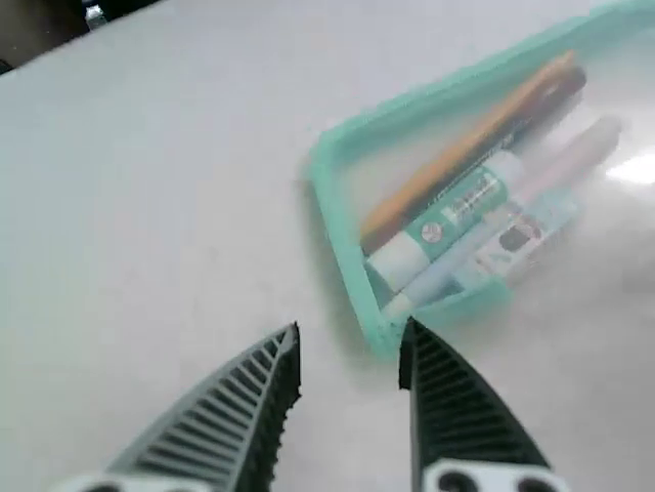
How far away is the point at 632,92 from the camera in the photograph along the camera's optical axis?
0.23m

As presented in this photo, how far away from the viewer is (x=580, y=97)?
23.8cm

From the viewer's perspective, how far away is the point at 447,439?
86 mm

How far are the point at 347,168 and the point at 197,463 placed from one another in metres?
0.20

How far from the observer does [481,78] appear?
0.25 meters

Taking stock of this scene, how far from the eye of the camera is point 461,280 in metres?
0.20

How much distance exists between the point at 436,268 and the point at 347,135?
0.10 m

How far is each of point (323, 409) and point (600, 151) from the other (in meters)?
0.17

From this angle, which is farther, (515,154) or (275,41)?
(275,41)

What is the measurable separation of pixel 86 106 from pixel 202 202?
158 millimetres

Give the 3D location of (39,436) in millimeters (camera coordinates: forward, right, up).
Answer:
(225, -141, -92)

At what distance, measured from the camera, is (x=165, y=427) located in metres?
0.09

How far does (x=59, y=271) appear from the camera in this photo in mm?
276

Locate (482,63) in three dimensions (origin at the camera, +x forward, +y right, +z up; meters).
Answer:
(0.263, 0.087, 0.104)

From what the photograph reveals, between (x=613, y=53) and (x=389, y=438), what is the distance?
0.23 m

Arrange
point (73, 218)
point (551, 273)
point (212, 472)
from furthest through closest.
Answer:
1. point (73, 218)
2. point (551, 273)
3. point (212, 472)

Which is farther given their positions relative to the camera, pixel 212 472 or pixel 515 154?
pixel 515 154

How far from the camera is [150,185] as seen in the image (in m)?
0.29

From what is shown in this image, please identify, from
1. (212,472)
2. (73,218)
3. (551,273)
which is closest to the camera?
(212,472)

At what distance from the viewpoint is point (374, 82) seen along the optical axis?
28.5cm

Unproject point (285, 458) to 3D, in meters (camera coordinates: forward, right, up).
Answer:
(0.190, -0.018, -0.086)

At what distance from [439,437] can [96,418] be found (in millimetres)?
194

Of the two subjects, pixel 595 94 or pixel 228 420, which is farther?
pixel 595 94
